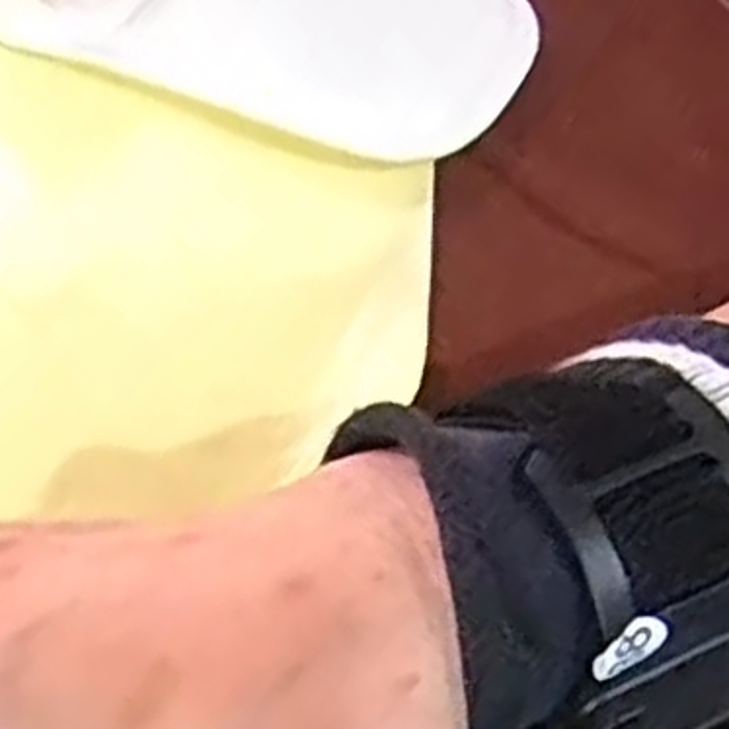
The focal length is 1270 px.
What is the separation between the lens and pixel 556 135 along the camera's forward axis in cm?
31.9

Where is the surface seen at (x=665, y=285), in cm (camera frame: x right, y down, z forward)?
(6.9, -1.8, 29.3)

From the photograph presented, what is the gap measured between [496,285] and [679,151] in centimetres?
6.1

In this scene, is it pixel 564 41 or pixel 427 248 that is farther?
pixel 564 41

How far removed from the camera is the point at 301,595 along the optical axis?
0.579 ft

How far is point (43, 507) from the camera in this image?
25.7 centimetres

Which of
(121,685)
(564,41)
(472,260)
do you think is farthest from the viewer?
(564,41)

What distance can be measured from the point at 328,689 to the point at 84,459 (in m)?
0.11

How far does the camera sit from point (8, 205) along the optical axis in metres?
0.29

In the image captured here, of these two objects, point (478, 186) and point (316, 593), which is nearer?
point (316, 593)

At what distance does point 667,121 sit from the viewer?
31.8cm

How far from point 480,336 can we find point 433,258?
0.86 inches

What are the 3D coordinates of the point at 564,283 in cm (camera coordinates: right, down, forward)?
(4.6, -1.9, 29.5)

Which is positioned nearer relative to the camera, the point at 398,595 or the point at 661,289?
the point at 398,595

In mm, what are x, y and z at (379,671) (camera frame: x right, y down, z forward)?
(2, 43, 176)

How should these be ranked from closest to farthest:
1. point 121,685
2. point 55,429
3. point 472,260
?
1. point 121,685
2. point 55,429
3. point 472,260

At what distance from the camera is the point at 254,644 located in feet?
0.55

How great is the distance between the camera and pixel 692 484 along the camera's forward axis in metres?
0.19

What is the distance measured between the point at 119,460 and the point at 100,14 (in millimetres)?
125

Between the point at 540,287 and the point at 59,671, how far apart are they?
0.17 meters

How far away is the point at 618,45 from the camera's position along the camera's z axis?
1.071 ft

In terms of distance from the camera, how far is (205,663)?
6.54 inches
